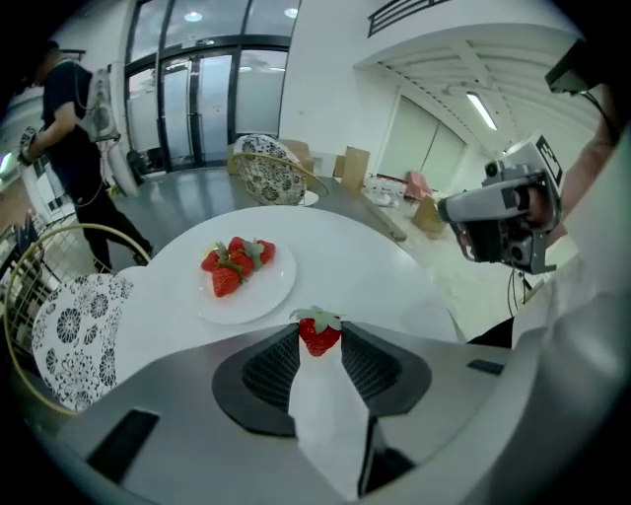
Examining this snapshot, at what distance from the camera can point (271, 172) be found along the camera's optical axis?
568 millimetres

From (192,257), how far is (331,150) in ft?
11.184

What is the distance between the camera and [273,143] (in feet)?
1.516

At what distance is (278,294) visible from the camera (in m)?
0.172

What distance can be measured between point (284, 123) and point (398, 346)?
336.8cm

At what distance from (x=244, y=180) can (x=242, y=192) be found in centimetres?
163.2

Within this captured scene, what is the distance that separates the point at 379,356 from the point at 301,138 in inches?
132.39

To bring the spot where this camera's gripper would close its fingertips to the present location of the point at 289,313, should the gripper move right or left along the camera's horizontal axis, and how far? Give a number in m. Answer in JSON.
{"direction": "left", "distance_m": 0.040}

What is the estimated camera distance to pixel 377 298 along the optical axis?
0.658ft

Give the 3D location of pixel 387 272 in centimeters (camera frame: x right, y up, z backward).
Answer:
(12.2, -3.6, -24.2)

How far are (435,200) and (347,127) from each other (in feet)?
7.658

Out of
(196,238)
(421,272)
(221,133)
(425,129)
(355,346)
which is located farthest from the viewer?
(425,129)

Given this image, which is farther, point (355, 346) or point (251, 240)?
point (251, 240)

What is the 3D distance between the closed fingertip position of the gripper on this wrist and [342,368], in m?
0.071

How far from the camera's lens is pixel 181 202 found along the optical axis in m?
1.628

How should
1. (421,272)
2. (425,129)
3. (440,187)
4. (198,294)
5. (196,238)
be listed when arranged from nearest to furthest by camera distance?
(198,294) < (196,238) < (421,272) < (425,129) < (440,187)

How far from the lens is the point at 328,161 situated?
2878 millimetres

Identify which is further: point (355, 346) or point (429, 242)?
point (429, 242)

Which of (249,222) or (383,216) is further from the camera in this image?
(383,216)

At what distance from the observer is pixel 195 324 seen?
128 millimetres

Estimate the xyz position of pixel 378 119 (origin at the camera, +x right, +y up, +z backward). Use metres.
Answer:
(1.323, 2.879, -2.485)

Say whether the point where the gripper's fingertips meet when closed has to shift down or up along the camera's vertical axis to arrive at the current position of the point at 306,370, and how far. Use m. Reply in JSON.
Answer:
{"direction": "down", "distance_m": 0.063}

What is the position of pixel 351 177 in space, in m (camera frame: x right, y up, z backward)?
(0.780, 1.710, -3.160)

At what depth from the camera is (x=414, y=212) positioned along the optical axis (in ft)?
11.102

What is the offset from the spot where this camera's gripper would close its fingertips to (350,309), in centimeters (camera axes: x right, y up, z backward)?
(3.5, -2.1, -7.2)

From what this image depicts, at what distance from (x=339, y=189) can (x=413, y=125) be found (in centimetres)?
278.2

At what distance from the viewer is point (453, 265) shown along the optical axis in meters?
2.062
